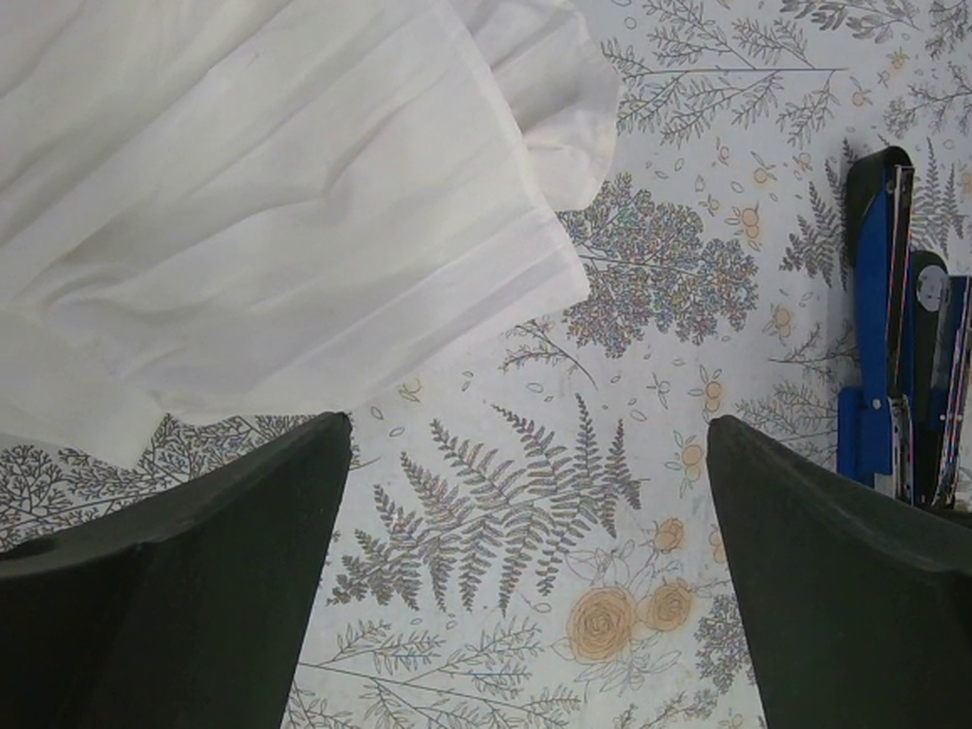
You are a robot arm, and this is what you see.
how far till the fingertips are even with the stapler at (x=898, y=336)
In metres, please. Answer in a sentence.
Projected onto the approach axis, the distance from the fingertips to the stapler at (x=898, y=336) comes to 0.157 metres.
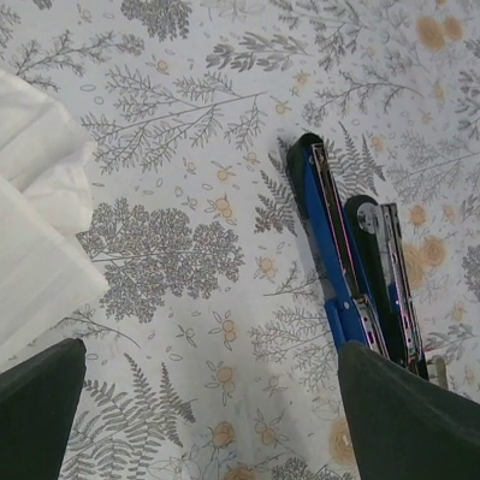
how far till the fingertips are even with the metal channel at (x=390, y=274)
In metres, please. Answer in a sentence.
Projected onto the approach axis, the distance from the fingertips to the metal channel at (x=390, y=274) comes to 0.182 metres.
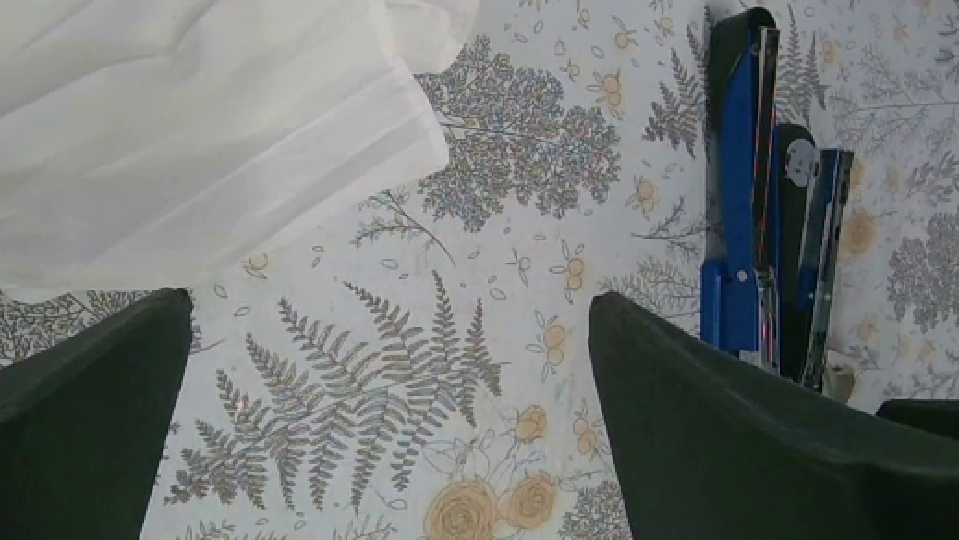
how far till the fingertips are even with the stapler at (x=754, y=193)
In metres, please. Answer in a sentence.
Projected onto the approach axis, the distance from the fingertips to the stapler at (x=754, y=193) comes to 0.172 metres.
